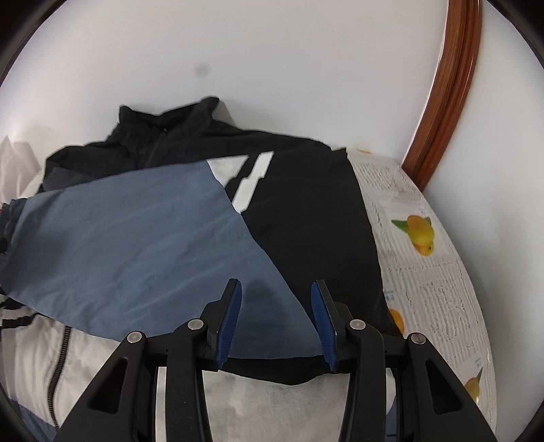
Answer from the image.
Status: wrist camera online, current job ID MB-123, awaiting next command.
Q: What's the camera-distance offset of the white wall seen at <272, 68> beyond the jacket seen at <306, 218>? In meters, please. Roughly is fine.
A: 0.07 meters
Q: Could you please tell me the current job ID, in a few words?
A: Job ID MB-123
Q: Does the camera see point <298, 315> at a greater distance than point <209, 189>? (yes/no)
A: no
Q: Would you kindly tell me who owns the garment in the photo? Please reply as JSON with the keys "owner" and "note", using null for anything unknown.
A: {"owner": null, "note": "The photo can't show who owns the garment."}
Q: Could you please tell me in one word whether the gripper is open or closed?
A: Open
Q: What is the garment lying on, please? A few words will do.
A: A table with a fruit-patterned cover
